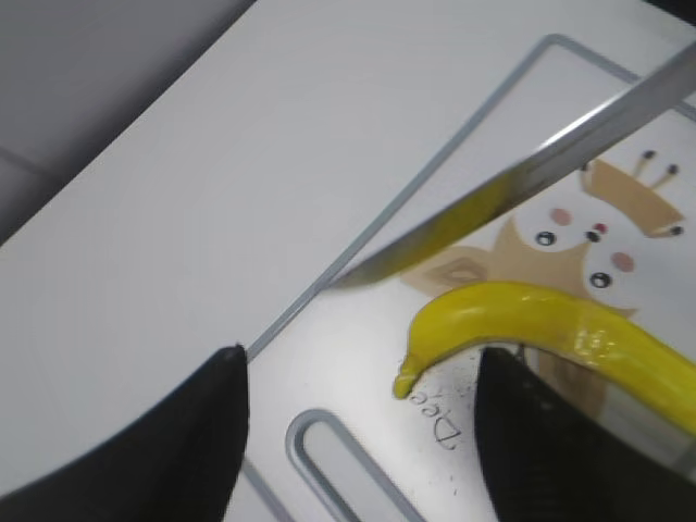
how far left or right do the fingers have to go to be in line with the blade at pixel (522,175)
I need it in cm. right by 10.9 cm
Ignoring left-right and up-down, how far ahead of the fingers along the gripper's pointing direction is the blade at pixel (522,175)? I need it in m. 0.245 m
